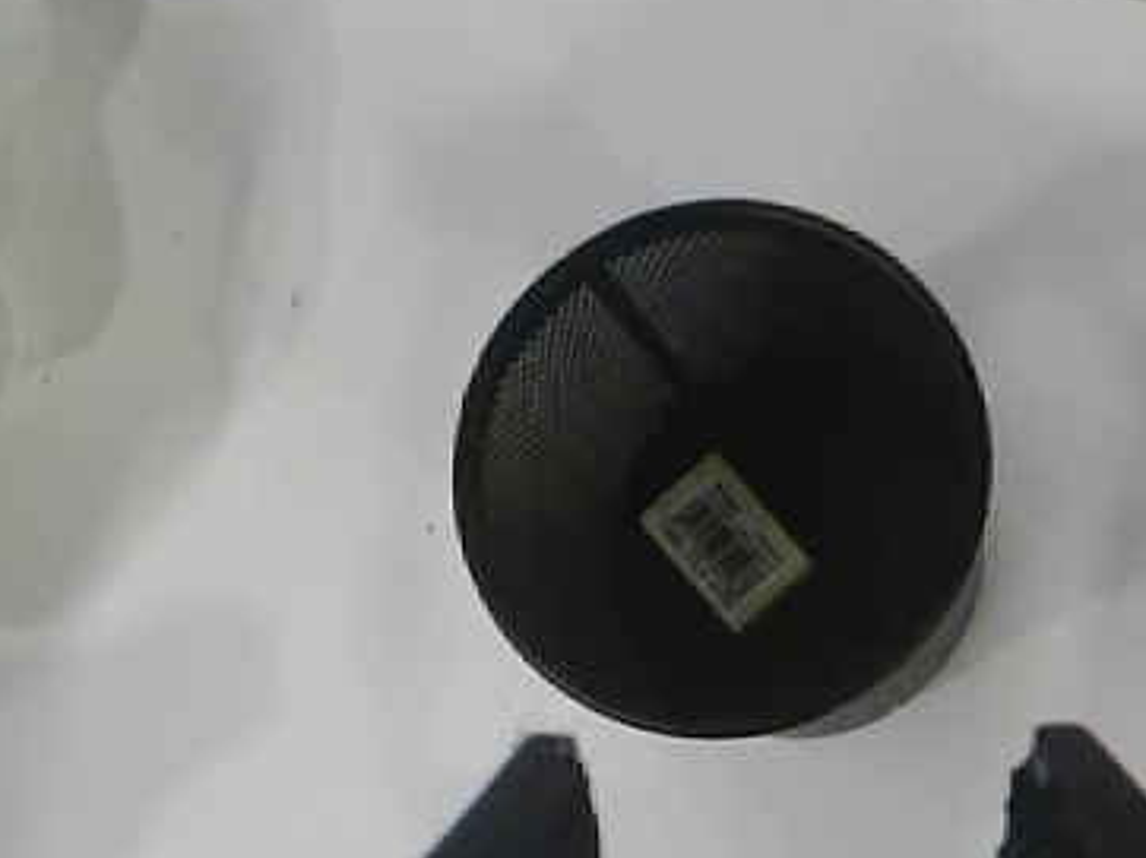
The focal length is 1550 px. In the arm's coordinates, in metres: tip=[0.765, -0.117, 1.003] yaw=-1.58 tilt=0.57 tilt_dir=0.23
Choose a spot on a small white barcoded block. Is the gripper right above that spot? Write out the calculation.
Small white barcoded block: pixel (729, 546)
Spot straight below the gripper: (916, 692)
Offset right in the image ≈ -0.038 m
Offset up in the image ≈ 0.031 m
Image right, in the arm's axes = (cos(yaw), sin(yaw)) = (cos(-1.58), sin(-1.58)) = (-0.009, -1.000)
Image up, in the arm's axes = (-sin(yaw), cos(yaw)) = (1.000, -0.009)
Move = offset right × image right + offset up × image up = -0.038 × (-0.009, -1.000) + 0.031 × (1.000, -0.009) = (0.031, 0.038) m
Target = tip + move = (0.765, -0.117) + (0.031, 0.038) = (0.796, -0.079) m
Length of the move = √(0.031² + 0.038²) = 0.049 m
Lined up (within 0.02 m)? 0.049 ≥ 0.02, so no
